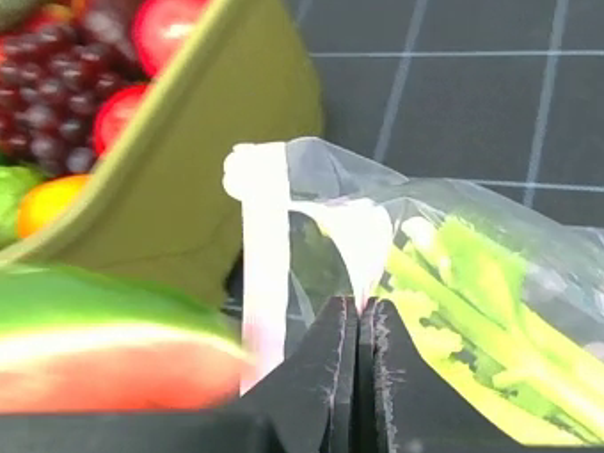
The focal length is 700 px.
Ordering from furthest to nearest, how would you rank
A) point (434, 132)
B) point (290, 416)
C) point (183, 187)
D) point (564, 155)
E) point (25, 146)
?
point (25, 146), point (434, 132), point (564, 155), point (183, 187), point (290, 416)

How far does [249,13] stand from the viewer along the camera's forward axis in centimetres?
38.9

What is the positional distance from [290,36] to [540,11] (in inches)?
7.57

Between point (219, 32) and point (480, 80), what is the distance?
0.205m

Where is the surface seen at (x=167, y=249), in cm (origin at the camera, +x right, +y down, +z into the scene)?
(-7.7, 1.4, 41.5)

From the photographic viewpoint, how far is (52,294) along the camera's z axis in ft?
0.599

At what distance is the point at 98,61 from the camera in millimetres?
502

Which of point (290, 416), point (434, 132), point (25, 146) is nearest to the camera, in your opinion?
point (290, 416)

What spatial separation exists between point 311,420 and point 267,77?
361mm

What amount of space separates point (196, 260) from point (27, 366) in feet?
0.906

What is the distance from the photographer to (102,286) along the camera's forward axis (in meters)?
0.189

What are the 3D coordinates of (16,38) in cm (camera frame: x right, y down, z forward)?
(-20.6, -13.7, 52.8)

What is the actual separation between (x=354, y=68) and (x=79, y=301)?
1.291 ft

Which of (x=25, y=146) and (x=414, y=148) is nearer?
(x=414, y=148)

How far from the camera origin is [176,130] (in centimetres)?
37.6

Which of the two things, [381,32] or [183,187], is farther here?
[381,32]

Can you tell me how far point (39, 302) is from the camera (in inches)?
7.03

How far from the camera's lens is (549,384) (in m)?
0.297

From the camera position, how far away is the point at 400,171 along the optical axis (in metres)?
0.475

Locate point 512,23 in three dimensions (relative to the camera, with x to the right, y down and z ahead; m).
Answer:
(0.154, -0.148, 0.497)

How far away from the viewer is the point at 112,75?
1.653ft

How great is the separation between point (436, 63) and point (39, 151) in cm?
29.1

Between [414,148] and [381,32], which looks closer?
[414,148]
